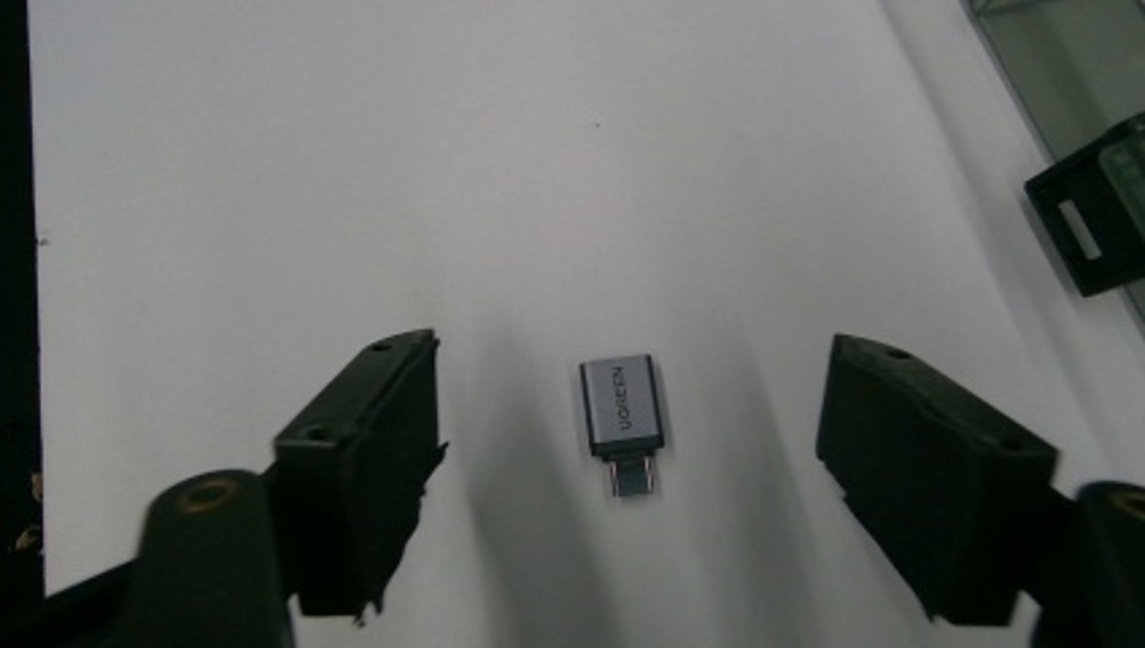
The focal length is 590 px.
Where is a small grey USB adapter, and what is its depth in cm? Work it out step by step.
Position in the image: (617, 379)
Edge pixels: (616, 360), (633, 492)
Span in the image = √((633 - 616)² + (492 - 360)²) = 133 px
Physical span ≈ 2.6 cm
Depth = focal length · physical span / span in the image = 590 · 2.6 / 133 = 11.5 cm
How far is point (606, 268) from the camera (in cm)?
12.8
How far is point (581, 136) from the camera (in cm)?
13.7
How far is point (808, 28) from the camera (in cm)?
14.2
